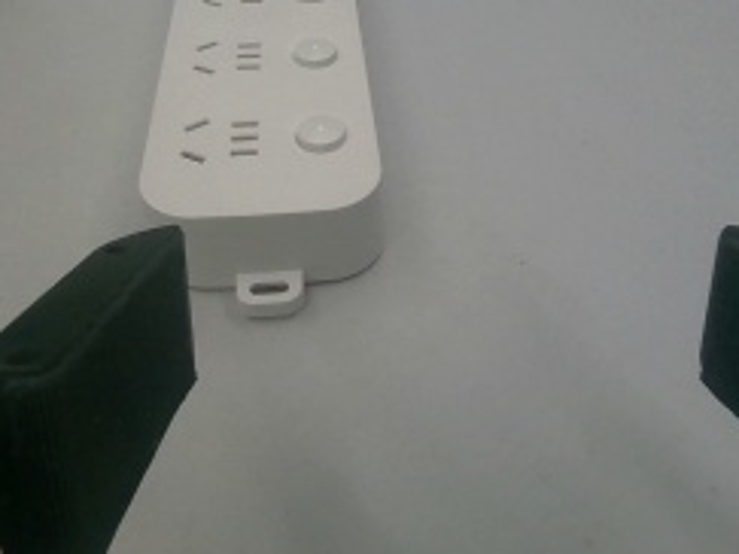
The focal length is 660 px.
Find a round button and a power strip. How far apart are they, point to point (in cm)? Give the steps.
Round button: at (323, 132), depth ≈ 19.3 cm
Power strip: at (263, 165), depth ≈ 18.5 cm
Offset across the image ≈ 1.9 cm
Depth offset = 19.3 − 18.5 = 0.8 cm
Distance = √(offset across the image² + depth offset²) = √(1.9² + 0.8²) = 2.1 cm
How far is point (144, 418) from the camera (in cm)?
7.9
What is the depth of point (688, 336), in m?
0.19
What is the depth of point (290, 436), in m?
0.16
